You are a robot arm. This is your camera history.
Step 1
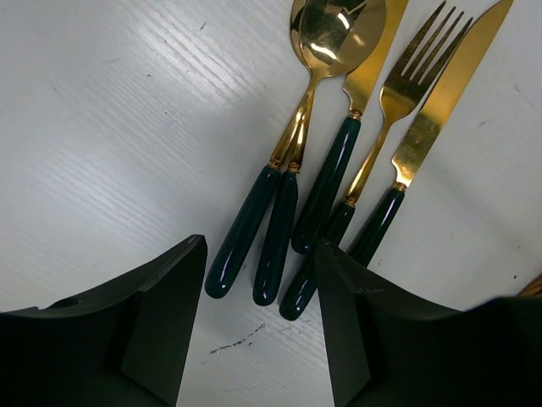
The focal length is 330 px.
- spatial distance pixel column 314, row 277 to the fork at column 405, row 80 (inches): 4.8
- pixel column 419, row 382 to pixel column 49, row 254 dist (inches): 8.1
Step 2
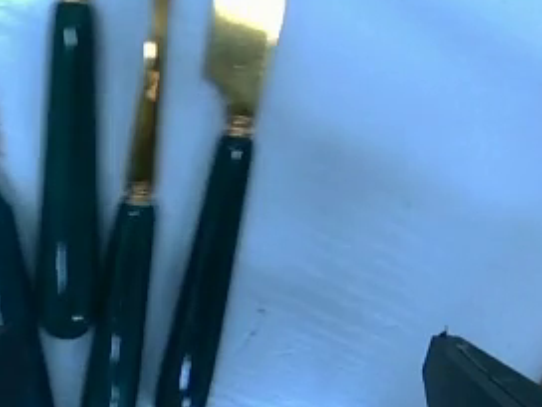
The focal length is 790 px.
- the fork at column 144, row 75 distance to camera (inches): 7.6
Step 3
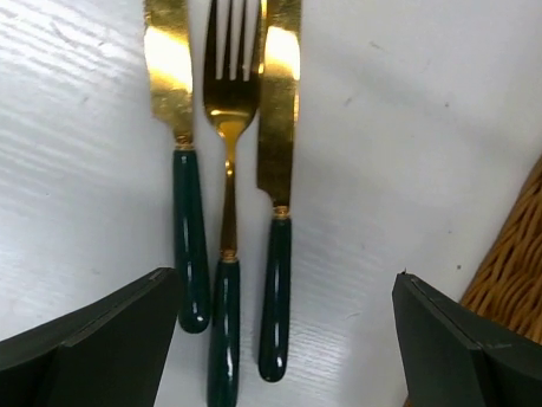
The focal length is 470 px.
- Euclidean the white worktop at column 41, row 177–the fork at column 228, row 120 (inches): 3.0
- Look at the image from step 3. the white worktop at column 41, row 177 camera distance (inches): 7.3
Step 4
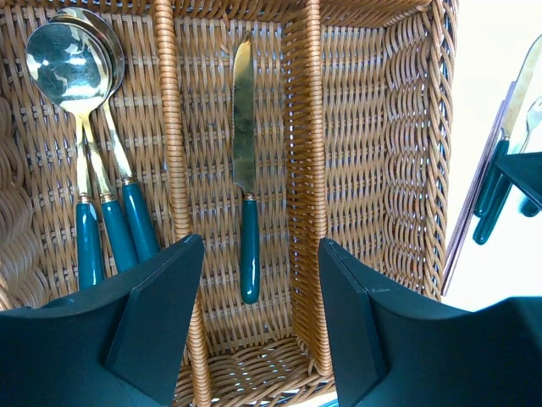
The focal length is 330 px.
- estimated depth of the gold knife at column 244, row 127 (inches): 9.2
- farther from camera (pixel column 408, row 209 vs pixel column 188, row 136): pixel column 408, row 209
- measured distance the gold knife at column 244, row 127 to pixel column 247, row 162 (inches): 1.0
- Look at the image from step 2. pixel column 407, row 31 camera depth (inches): 8.1
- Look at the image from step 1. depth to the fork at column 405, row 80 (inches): 7.1
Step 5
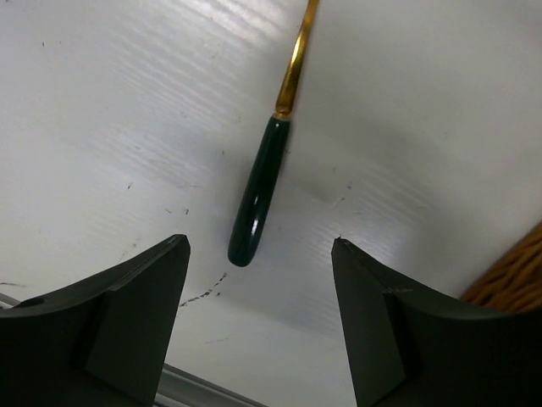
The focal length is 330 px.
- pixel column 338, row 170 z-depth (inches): 6.3
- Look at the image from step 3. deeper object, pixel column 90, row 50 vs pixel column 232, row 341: pixel column 232, row 341
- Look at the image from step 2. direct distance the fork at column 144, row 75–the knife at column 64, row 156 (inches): 1.1
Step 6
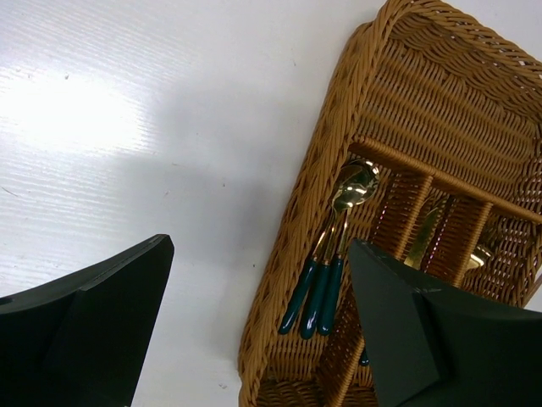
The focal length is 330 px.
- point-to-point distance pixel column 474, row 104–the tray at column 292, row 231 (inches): 9.7
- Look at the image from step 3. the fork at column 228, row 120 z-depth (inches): 7.7
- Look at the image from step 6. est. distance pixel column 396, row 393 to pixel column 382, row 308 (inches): 0.9
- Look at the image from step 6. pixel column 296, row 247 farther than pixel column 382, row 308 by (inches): 6.6
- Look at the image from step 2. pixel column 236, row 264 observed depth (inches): 8.2
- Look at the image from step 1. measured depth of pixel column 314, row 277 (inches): 7.8
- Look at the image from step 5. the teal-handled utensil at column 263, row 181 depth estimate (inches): 6.2
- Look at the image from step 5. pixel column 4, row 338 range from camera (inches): 1.9
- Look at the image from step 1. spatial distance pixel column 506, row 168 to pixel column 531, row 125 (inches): 1.1
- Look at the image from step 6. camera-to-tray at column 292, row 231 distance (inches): 11.7
